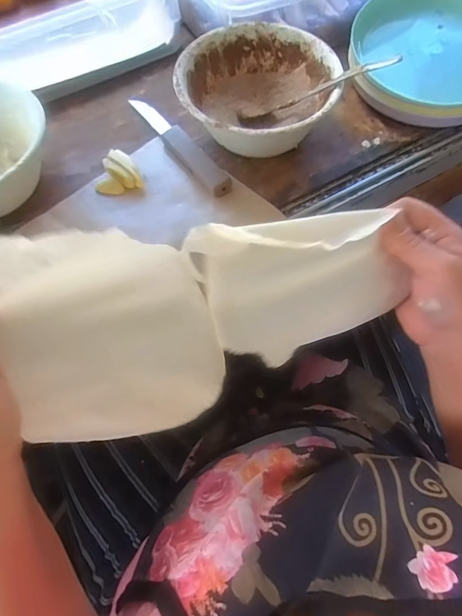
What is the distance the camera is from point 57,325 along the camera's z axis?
256 mm

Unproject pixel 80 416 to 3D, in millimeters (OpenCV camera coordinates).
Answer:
(-98, 72, 271)

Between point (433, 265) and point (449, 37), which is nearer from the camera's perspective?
point (433, 265)

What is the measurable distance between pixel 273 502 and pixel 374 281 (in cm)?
17.9

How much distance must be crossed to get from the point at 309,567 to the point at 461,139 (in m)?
0.451

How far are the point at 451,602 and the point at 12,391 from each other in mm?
263

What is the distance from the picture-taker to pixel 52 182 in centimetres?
43.2

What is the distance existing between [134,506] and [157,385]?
0.857 feet

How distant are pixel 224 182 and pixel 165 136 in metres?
0.092

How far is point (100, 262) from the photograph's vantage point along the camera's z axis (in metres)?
0.259

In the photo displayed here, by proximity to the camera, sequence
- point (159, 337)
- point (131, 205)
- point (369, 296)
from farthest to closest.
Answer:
point (131, 205), point (369, 296), point (159, 337)

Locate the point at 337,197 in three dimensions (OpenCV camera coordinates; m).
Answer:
(0.109, -0.111, 0.417)

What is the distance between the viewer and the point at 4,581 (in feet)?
0.765

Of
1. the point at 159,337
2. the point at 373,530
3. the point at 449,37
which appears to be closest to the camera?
the point at 373,530

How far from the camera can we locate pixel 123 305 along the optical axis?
0.876 feet

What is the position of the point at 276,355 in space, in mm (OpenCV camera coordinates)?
(34, 35, 297)

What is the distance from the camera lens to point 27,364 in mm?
255

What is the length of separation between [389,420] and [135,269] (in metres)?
0.367

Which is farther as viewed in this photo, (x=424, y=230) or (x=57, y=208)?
(x=57, y=208)

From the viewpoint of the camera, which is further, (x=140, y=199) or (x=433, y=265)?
(x=140, y=199)

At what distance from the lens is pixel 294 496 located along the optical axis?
0.286m

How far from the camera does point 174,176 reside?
0.425m

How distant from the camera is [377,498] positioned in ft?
0.786
